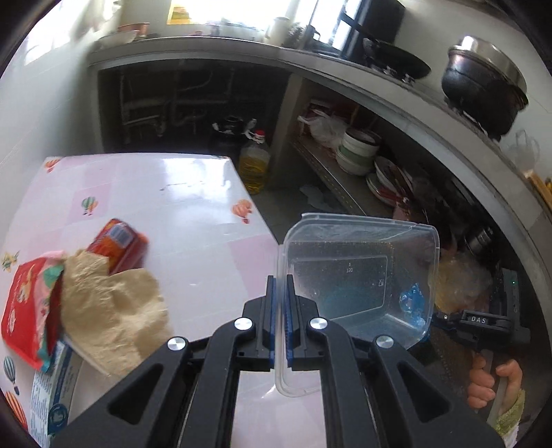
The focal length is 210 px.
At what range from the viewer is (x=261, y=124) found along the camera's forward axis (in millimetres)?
1226

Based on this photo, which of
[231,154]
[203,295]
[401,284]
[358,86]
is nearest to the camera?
[401,284]

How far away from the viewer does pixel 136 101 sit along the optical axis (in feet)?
3.180

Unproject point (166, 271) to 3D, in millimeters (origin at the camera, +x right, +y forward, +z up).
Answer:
(-142, 247, -50)

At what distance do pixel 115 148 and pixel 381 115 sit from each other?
4.508 feet

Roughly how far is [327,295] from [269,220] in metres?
0.870

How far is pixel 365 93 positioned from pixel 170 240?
57.2 centimetres

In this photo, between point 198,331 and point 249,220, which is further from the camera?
point 249,220

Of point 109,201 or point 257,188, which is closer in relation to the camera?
point 109,201

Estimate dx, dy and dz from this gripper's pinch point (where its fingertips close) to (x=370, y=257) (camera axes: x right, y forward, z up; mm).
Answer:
(87, 49, 12)

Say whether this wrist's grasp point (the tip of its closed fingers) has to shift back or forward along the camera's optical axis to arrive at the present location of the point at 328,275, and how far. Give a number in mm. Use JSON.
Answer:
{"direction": "forward", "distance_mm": 39}

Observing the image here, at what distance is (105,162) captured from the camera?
35.4 cm

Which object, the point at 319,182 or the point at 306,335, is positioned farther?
the point at 319,182

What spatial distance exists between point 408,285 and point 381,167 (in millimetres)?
631

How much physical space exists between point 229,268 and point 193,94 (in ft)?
4.081

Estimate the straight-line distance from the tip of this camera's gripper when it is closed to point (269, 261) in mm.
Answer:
170

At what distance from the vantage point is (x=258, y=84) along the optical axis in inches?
42.94

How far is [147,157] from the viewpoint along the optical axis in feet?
1.303

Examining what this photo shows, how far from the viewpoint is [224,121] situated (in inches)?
41.49

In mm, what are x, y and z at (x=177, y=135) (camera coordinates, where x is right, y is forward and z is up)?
(-660, 1208, 651)

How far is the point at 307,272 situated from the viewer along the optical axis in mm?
164

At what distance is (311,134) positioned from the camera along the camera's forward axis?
920 mm

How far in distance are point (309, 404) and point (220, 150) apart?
1155mm

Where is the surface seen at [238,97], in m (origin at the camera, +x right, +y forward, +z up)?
(-0.233, 1.127, 0.849)

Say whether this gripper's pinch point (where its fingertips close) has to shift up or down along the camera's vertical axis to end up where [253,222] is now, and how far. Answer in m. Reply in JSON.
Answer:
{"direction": "up", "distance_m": 0.051}

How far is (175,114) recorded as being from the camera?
1.094 meters

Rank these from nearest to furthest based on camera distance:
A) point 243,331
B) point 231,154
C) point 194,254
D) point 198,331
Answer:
point 243,331
point 198,331
point 194,254
point 231,154
